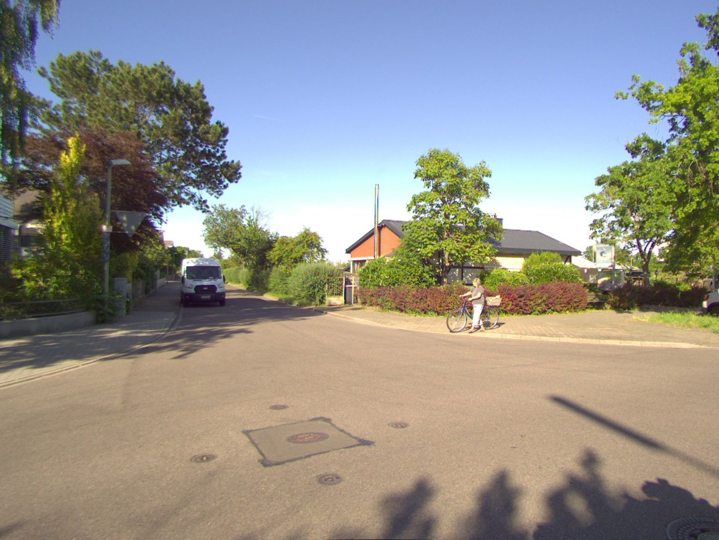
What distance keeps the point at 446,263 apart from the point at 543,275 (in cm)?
487

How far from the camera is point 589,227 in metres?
32.2

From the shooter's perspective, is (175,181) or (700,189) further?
(175,181)

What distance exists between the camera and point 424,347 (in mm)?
9299

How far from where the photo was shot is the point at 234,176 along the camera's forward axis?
30313mm

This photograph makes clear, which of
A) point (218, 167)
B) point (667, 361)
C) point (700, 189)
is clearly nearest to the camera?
point (667, 361)

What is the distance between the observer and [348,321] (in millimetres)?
15011

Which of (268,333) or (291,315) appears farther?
(291,315)

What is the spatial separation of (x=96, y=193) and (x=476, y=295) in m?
13.5

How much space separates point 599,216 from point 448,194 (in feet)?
50.7

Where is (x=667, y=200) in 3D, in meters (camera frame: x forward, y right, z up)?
(14.16, 10.19, 2.22)

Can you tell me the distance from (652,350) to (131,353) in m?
11.0

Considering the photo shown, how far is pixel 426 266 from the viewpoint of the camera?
69.8 ft

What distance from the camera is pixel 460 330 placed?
13.1m

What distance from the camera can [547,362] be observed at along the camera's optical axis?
26.2ft

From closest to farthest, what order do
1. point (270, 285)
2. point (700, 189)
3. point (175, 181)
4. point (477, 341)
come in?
point (477, 341)
point (700, 189)
point (175, 181)
point (270, 285)

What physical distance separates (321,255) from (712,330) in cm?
2172

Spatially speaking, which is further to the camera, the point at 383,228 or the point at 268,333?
the point at 383,228

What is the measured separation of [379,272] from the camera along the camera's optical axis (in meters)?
21.2

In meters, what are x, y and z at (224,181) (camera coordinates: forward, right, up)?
(32.46, -9.65, 6.11)

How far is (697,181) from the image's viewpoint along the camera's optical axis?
14307mm

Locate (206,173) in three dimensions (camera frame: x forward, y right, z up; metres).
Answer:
(30.32, -10.25, 6.23)

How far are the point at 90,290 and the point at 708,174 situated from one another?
726 inches
